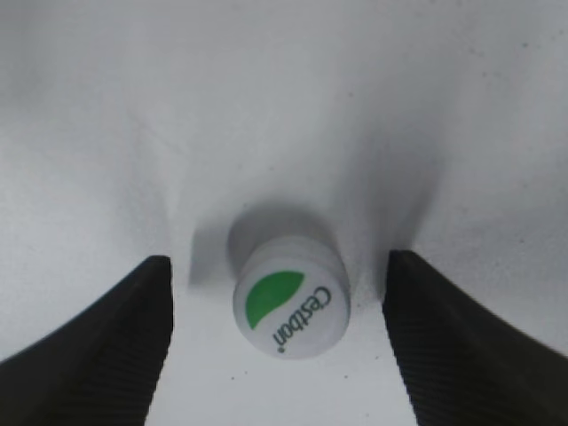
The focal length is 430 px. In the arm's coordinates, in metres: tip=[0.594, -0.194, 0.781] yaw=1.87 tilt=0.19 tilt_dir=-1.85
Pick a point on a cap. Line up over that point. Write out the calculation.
Cap: pixel (291, 310)
Going straight down, the gripper lands at: (281, 288)
Error right in the image ≈ 0.005 m
Error up in the image ≈ 0.002 m
Image right, in the arm's axes = (cos(yaw), sin(yaw)) = (cos(1.87), sin(1.87)) = (-0.295, 0.956)
Image up, in the arm's axes = (-sin(yaw), cos(yaw)) = (-0.956, -0.295)
Move = error right × image right + error up × image up = 0.005 × (-0.295, 0.956) + 0.002 × (-0.956, -0.295) = (-0.003, 0.004) m
New position = tip + move = (0.594, -0.194) + (-0.003, 0.004) = (0.591, -0.190) m
Length of the move = √((-0.003)² + 0.004²) = 0.005 m
Lined up to begin with (within 0.02 m)? 0.005 < 0.02, so yes
